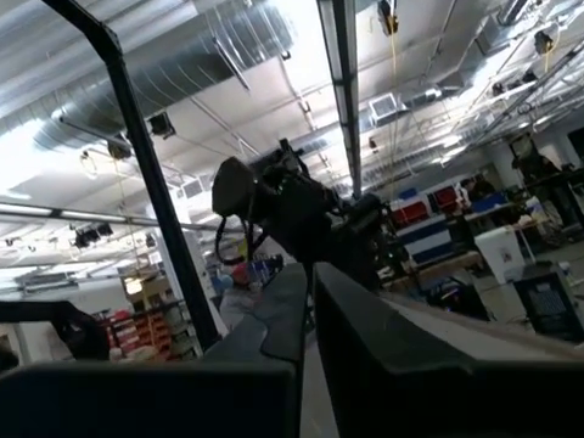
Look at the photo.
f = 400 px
Say how far the spot at 548,149 is from the spot at 372,147. (in meters) Answer in a sentence.
The distance is about 2.15 meters.
Say how far the spot at 107,132 is from the spot at 198,33. (in meters) Answer in a sentence.
The distance is about 1.03 meters.
Say how far the spot at 56,55 is from the spot at 49,89. (in meters) Answer in a sentence.
The distance is about 0.34 meters.
Estimate the camera's range to the spot at 548,149. (in meters) Answer in a sentence.
It's 5.14 meters away.
What's the camera depth reading for the spot at 198,33? (in meters) Answer in a sentence.
It's 2.35 meters away.
